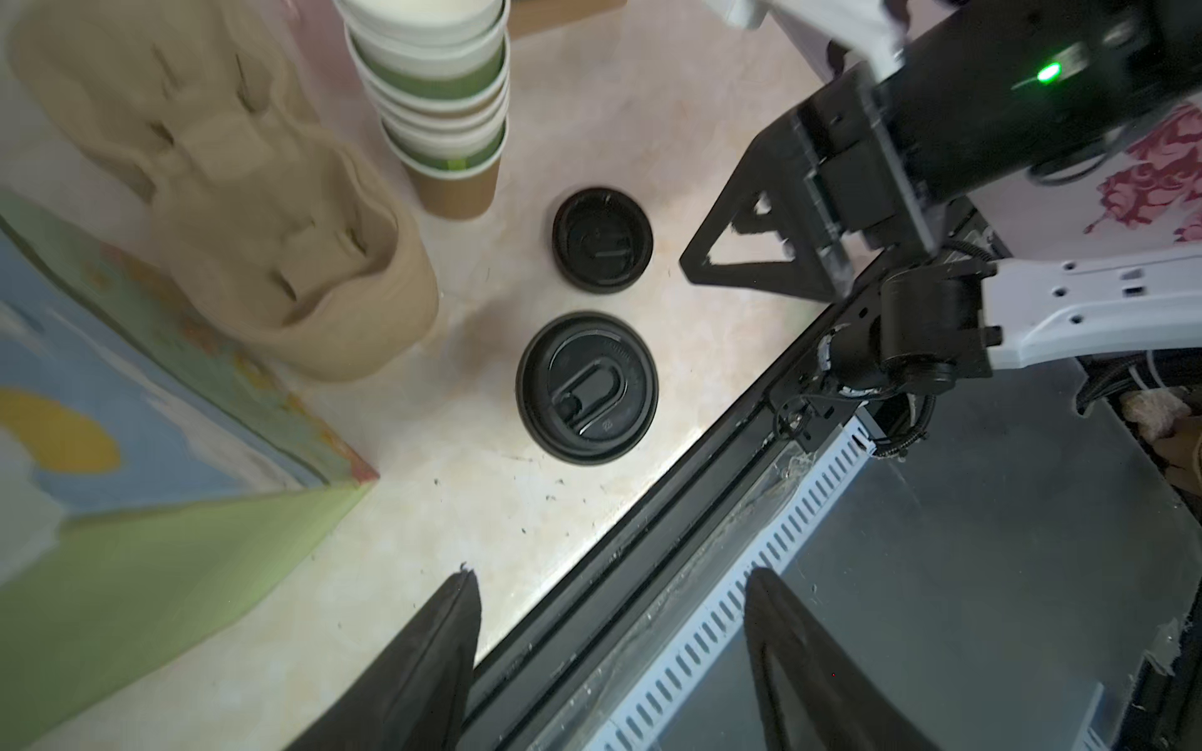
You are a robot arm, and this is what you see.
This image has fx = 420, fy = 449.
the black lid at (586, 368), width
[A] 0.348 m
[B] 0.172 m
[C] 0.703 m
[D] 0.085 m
D
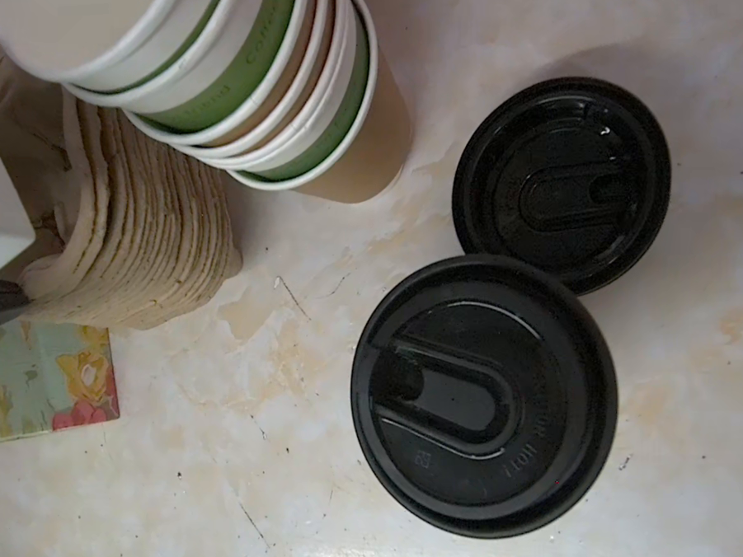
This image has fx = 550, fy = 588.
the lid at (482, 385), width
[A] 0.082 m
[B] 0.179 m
A
